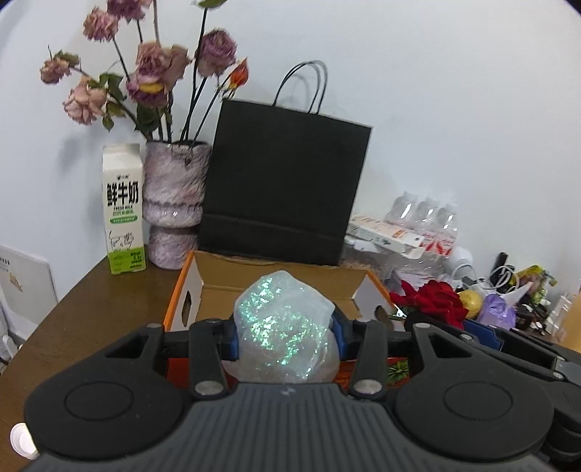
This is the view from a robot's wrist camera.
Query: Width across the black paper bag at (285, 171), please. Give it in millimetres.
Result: I'd say 255 millimetres.
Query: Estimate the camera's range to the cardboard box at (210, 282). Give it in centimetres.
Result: 47.3 centimetres, roughly.
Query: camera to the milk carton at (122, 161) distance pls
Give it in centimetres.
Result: Approximately 38.4 centimetres.
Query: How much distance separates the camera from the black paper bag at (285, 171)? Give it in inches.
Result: 17.4 inches, roughly.
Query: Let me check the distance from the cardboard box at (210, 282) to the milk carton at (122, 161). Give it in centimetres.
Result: Roughly 27.0 centimetres.
